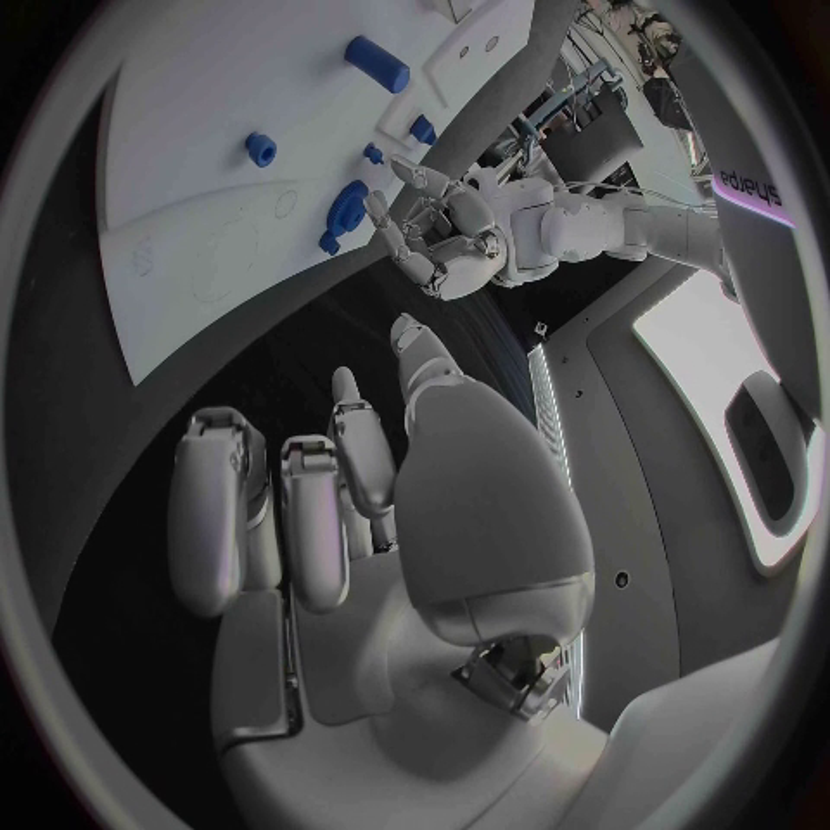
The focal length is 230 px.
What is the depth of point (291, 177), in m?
0.12
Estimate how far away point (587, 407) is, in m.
1.73
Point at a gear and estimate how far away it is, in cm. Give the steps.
Location: (341, 215)
Endpoints: (334, 232), (363, 183)
Span in the image = sqrt((363 - 334)**2 + (232 - 183)**2) = 57 px
True span ~ 5.6 cm
Depth = focal length * true span / span in the image = 230 * 5.6 / 57 = 22.6 cm
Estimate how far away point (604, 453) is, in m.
1.39
